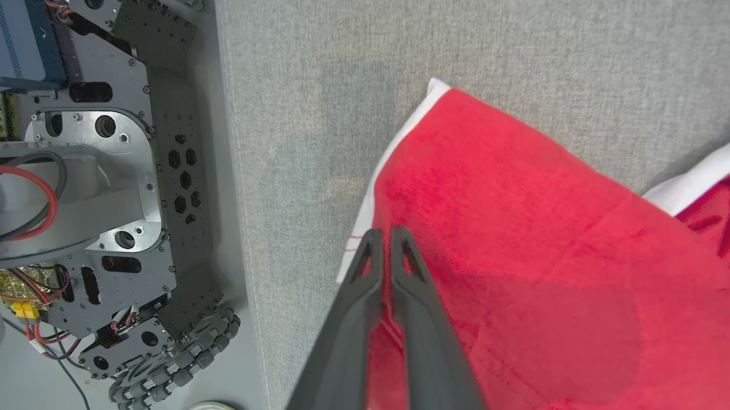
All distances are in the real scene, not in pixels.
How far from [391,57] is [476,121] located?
0.155 ft

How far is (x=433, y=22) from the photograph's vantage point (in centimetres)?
13.2

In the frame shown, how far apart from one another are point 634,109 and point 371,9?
0.401 ft

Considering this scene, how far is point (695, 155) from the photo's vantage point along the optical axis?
5.06 inches

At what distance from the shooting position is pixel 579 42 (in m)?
0.12

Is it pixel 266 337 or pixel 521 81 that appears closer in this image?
pixel 521 81

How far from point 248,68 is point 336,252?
0.10 metres

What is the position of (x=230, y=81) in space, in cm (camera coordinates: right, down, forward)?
(-7.0, -6.5, 16.3)

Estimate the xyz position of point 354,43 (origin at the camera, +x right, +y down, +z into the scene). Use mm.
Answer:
(-5, -73, 140)

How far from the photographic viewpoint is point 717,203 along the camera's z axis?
11.6 cm

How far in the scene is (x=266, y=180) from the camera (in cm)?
16.7

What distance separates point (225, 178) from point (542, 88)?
6.64 inches

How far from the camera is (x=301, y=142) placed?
0.16 meters

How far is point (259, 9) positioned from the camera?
150 millimetres

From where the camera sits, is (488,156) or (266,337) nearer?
(488,156)

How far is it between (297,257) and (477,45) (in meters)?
0.13

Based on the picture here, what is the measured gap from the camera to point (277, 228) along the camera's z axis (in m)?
0.17

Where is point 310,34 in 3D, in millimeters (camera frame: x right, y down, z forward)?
(-25, -80, 145)

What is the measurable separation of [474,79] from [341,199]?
0.08 metres

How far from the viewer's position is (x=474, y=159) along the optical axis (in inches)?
4.92

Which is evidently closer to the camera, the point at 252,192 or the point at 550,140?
the point at 550,140
